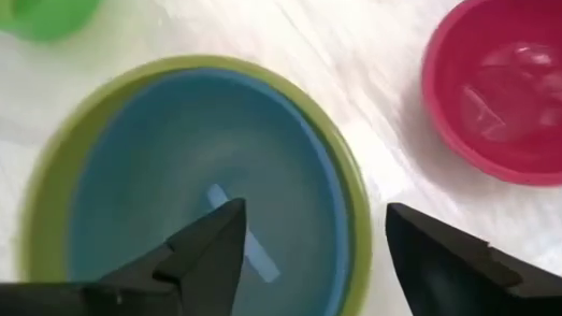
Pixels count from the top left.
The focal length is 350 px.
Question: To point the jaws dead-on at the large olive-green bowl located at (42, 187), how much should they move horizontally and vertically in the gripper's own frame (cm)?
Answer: It's 14.4 cm to the left and 2.8 cm down.

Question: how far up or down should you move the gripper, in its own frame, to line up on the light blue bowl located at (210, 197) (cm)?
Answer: The up/down move of the end effector in its own frame that lines it up with the light blue bowl located at (210, 197) is 5.0 cm down.

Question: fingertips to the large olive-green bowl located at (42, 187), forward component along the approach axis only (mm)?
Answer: 75 mm ahead.

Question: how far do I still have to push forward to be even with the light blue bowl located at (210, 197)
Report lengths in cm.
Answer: Something like 10.7 cm.

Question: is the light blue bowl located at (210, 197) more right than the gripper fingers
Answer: no

